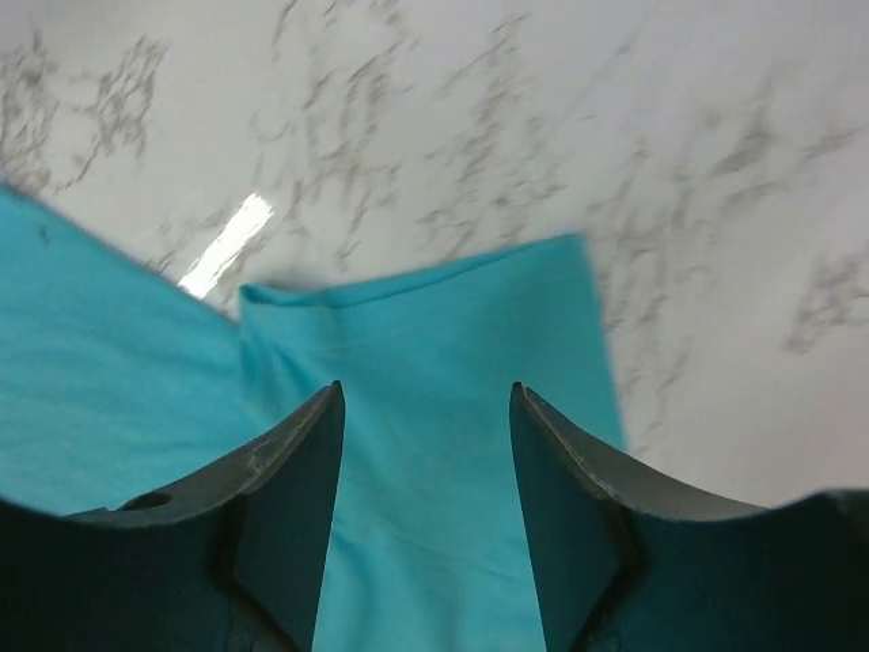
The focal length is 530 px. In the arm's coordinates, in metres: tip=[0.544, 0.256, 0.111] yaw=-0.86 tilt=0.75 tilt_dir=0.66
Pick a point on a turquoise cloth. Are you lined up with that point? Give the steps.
Turquoise cloth: at (131, 386)
Spot straight below the gripper: (418, 348)
Gap right in the image ~ -0.133 m
Gap up in the image ~ -0.016 m
Image right, in the arm's axes = (cos(yaw), sin(yaw)) = (cos(-0.86), sin(-0.86)) = (0.652, -0.758)
Image up, in the arm's axes = (-sin(yaw), cos(yaw)) = (0.758, 0.652)
Move = gap right * image right + gap up * image up = -0.133 * (0.652, -0.758) + (-0.016) * (0.758, 0.652) = (-0.099, 0.090) m
Target = tip + move = (0.544, 0.256) + (-0.099, 0.090) = (0.445, 0.346) m
Length of the move = sqrt((-0.099)**2 + 0.090**2) = 0.134 m
Lined up (within 0.02 m)? 0.134 >= 0.02, so no
